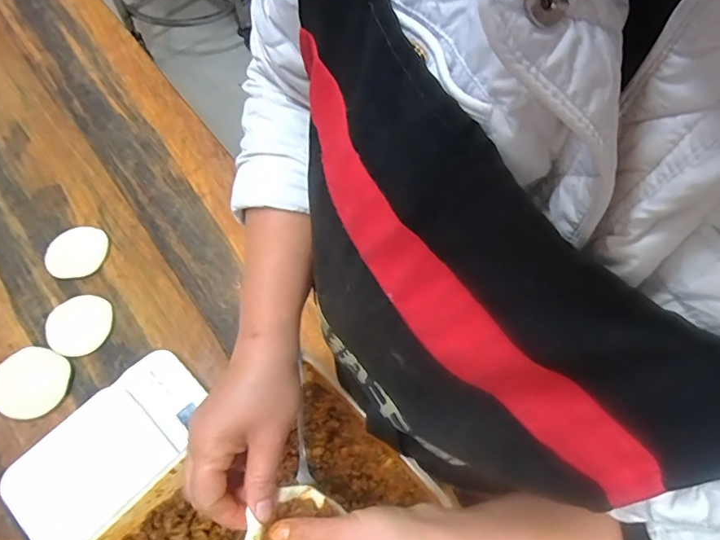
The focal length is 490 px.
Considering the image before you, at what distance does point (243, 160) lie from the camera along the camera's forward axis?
1.215 ft

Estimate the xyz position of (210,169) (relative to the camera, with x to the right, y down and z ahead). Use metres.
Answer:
(-0.215, -0.145, 0.715)

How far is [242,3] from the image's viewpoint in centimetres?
201.7

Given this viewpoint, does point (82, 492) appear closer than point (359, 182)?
No

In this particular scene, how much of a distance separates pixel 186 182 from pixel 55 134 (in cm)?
23.7

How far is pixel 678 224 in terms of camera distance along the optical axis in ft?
0.473

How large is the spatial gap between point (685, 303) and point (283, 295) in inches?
9.59

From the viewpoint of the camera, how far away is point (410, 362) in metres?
0.234

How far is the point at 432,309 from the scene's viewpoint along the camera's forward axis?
0.690 feet

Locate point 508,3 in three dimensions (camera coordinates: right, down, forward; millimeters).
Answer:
(35, -62, 110)

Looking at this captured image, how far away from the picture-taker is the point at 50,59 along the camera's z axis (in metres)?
0.838

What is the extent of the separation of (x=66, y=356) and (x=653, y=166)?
0.654 meters

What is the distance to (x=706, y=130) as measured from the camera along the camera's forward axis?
0.419ft

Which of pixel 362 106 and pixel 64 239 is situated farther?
pixel 64 239

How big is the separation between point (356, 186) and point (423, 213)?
3.5 centimetres

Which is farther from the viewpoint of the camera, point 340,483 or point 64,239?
point 64,239

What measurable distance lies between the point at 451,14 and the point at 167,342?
55.1 centimetres

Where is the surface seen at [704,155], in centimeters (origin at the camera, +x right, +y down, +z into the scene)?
(9.5, -3.2, 12.9)

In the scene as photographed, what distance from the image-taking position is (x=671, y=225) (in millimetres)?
145

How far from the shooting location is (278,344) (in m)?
0.336

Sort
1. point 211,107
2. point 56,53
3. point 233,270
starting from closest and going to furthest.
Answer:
point 233,270 < point 56,53 < point 211,107

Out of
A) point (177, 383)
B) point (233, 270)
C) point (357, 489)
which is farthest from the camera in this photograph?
point (233, 270)

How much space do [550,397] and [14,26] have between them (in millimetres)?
1098
